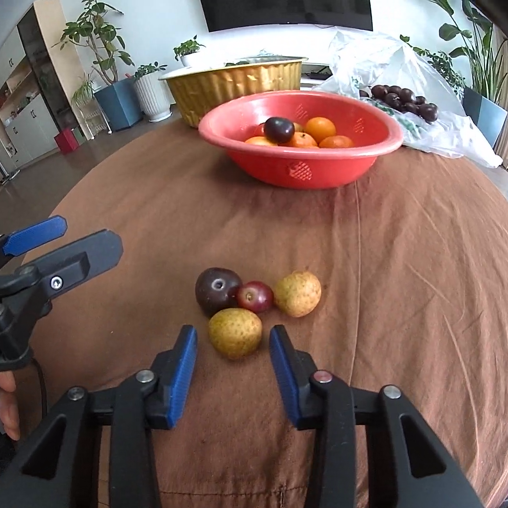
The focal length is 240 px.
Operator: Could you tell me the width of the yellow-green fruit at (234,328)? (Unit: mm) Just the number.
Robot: 26
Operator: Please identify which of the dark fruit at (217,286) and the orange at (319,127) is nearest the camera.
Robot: dark fruit
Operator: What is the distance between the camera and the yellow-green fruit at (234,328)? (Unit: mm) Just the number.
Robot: 113
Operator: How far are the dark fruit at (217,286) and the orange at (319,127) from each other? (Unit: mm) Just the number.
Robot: 218
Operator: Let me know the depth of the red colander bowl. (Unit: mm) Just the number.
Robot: 228
